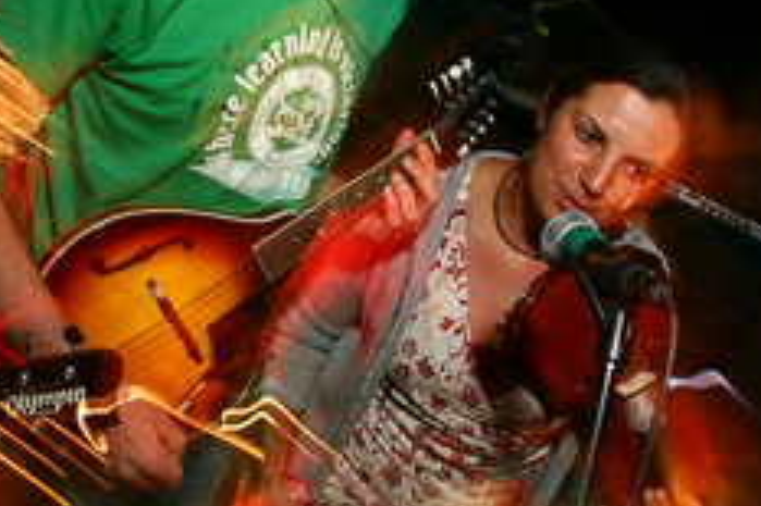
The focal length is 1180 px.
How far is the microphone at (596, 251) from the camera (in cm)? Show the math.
Edges: (542, 230), (668, 295)
True size parallel to the image plane ≈ 24.5 cm
Size in the image = √((668 − 542)² + (295 − 230)²) = 142 px
Depth = focal length × true size / size in the image = 1180 × 24.5 / 142 = 203.6 cm
